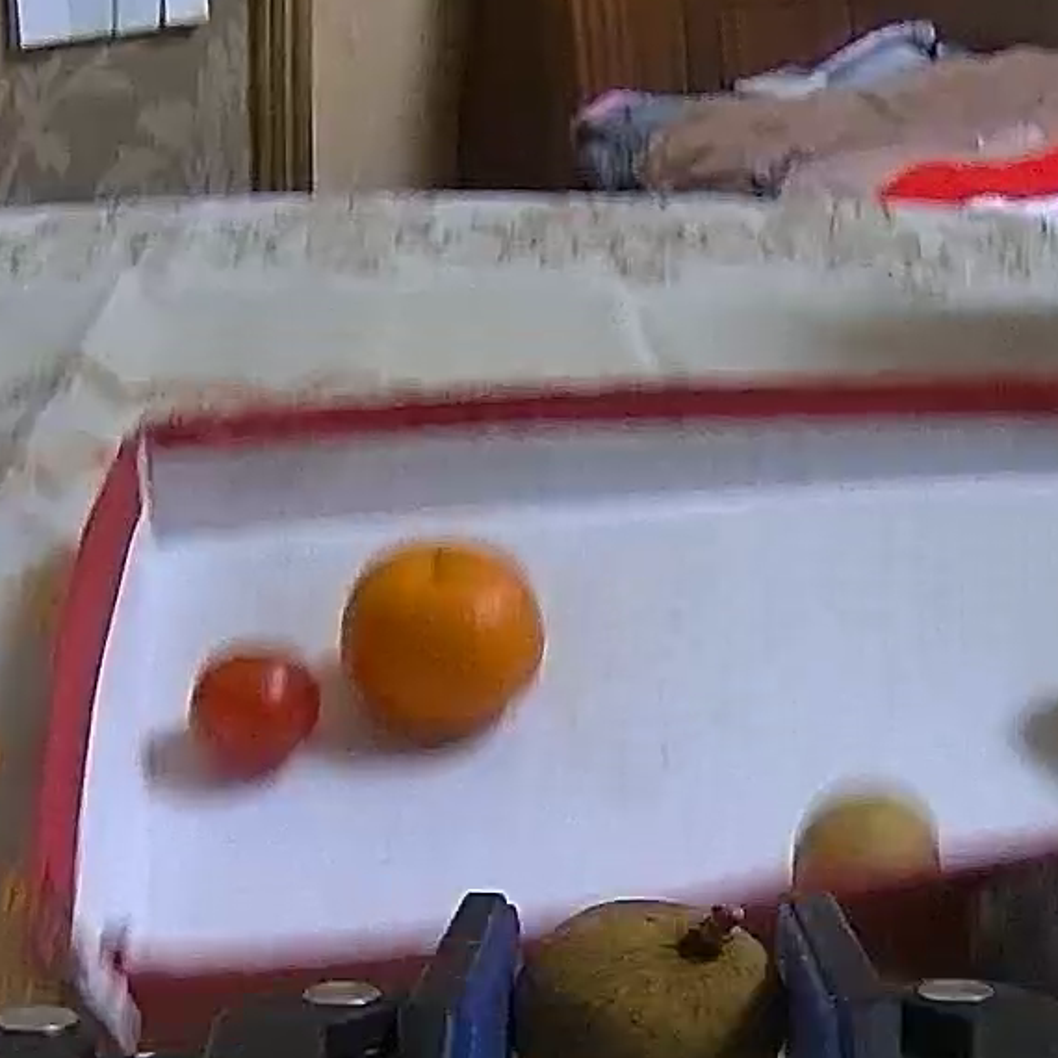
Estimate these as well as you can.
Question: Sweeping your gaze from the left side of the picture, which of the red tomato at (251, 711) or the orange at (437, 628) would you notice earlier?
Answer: the red tomato

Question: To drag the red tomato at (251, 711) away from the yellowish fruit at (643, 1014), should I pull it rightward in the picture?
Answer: no

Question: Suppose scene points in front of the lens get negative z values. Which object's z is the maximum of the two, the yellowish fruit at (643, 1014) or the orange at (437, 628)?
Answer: the yellowish fruit

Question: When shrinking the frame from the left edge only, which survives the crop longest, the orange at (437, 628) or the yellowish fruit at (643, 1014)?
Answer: the yellowish fruit

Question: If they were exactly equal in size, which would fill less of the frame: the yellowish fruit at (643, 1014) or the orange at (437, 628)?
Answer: the orange

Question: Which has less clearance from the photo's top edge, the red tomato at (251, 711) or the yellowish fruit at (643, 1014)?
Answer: the red tomato

